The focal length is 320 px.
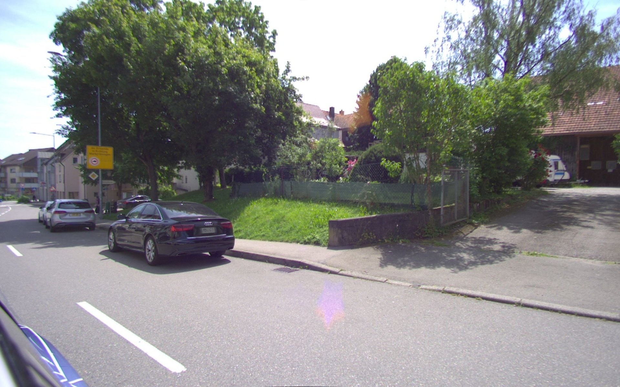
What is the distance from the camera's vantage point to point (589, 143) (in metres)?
27.0

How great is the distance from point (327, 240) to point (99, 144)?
22.2 m

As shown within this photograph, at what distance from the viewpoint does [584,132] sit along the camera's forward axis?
982 inches

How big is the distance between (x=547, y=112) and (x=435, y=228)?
587cm

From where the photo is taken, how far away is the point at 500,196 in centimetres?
1299

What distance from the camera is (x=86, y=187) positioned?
48502 mm

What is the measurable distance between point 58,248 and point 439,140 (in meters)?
12.4

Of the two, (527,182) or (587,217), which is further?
(527,182)

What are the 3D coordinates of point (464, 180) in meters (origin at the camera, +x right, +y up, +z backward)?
(4.75, 0.34, -9.59)

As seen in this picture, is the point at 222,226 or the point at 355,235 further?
the point at 355,235

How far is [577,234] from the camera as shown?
24.5 ft

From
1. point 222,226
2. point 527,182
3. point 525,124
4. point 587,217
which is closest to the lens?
point 222,226

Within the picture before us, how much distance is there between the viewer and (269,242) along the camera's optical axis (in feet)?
32.4

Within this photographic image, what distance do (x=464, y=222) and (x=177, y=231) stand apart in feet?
25.8

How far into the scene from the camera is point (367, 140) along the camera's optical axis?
35.8 meters

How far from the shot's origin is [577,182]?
82.2ft

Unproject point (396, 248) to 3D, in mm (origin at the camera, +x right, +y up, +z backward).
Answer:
(2160, -1284, -7621)

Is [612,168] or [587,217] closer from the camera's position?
[587,217]

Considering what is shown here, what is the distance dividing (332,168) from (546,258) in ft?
40.6

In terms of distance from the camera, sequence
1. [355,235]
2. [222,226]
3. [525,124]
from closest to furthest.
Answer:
[222,226]
[355,235]
[525,124]

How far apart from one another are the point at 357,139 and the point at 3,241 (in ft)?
101

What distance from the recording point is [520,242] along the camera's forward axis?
730cm

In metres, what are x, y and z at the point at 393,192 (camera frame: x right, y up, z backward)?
(2.59, 0.01, -9.43)
